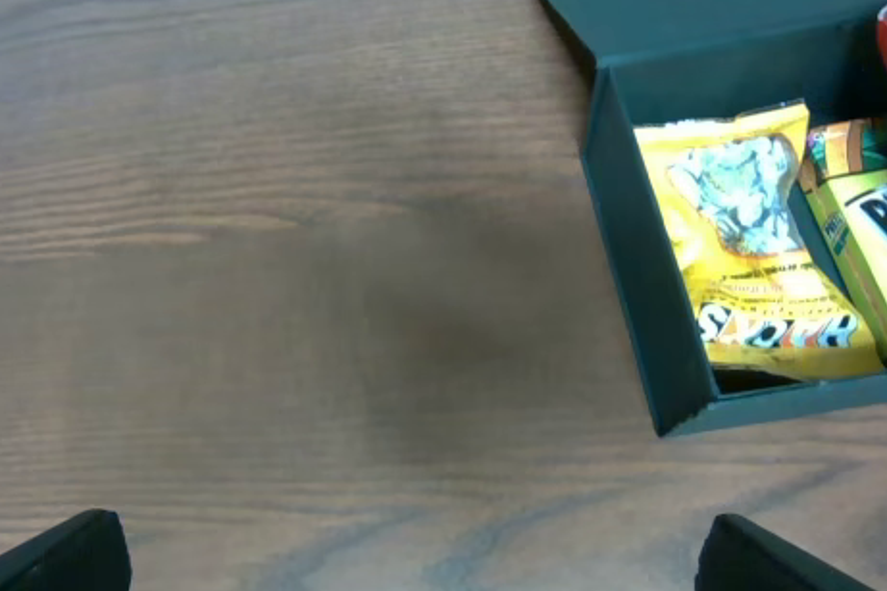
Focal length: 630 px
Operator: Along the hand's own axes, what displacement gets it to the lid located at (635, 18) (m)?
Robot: Right: 0.127 m, then up: 0.074 m, then forward: 0.315 m.
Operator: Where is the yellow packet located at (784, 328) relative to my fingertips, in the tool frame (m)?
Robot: Right: 0.184 m, then down: 0.062 m, then forward: 0.202 m.
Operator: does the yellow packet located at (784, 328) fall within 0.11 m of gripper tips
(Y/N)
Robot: N.
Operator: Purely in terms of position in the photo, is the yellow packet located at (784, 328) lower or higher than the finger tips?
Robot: Higher.
